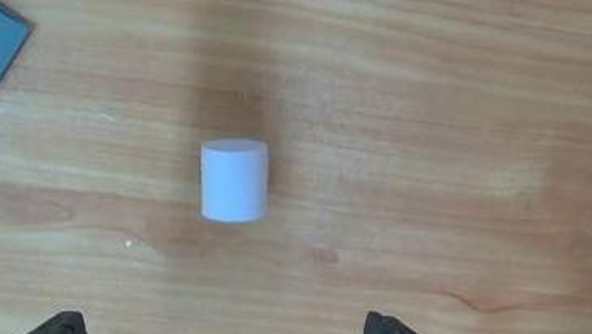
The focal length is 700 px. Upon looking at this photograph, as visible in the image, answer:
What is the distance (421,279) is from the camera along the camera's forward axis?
239 millimetres

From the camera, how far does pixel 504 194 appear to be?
236mm

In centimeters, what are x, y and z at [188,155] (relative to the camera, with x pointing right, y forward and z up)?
(-3.4, 21.6, 0.3)

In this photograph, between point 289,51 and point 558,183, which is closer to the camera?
point 289,51

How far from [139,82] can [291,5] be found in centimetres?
5.0

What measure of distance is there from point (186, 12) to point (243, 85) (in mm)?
27

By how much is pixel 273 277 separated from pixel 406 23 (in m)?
0.09

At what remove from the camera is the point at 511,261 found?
24.2cm

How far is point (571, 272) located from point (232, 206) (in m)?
0.12

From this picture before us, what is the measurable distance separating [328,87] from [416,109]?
0.03 m

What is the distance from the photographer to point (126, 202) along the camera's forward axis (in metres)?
0.22

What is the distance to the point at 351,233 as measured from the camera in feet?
0.76

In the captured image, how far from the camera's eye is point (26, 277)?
21.6cm

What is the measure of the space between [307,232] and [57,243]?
3.16 inches

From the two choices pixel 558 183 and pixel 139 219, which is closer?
pixel 139 219

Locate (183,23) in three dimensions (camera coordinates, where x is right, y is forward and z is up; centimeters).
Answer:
(-3.3, 20.7, 4.1)

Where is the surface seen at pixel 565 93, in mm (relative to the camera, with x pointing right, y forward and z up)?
(83, 231, 22)

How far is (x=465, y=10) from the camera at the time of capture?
0.22 meters

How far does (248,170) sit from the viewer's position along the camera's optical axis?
0.660ft

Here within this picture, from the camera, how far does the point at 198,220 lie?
0.727ft

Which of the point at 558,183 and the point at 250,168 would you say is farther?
the point at 558,183
